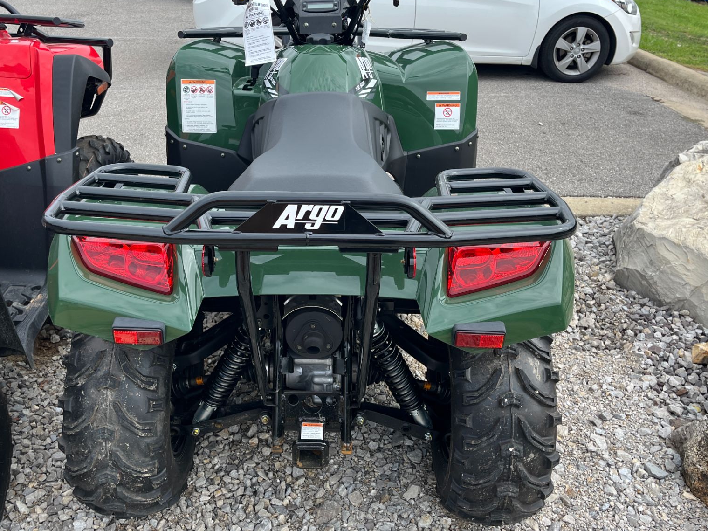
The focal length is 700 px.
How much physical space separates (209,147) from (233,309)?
4.50ft

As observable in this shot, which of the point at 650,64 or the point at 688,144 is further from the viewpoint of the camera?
the point at 650,64

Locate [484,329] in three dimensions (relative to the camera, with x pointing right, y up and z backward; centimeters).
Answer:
(34, -17, -187)

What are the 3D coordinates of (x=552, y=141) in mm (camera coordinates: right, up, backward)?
(1779, 1119, -6364)

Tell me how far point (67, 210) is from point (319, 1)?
6.18ft

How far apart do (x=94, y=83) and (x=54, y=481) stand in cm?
204

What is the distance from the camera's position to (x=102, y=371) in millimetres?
2089

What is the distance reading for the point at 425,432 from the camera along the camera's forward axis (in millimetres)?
2454

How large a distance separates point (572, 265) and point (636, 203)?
11.1 ft

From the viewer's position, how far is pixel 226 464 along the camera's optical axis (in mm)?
2758

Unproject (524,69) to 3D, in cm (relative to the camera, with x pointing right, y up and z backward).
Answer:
(205, 237, -852)

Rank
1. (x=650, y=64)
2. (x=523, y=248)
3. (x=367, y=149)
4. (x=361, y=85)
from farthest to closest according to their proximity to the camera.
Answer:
1. (x=650, y=64)
2. (x=361, y=85)
3. (x=367, y=149)
4. (x=523, y=248)

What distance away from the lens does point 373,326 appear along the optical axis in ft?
6.28

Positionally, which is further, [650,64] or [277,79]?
[650,64]

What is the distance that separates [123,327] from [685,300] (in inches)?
123

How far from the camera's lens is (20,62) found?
3216 mm

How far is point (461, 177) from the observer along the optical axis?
7.24 ft

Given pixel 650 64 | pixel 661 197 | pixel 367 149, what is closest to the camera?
pixel 367 149

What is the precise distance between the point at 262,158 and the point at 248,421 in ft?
3.26

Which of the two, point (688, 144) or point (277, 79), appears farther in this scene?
point (688, 144)

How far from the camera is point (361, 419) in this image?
2.36 m

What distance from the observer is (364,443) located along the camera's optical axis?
2.90 m

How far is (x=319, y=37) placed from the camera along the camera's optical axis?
3.09 metres
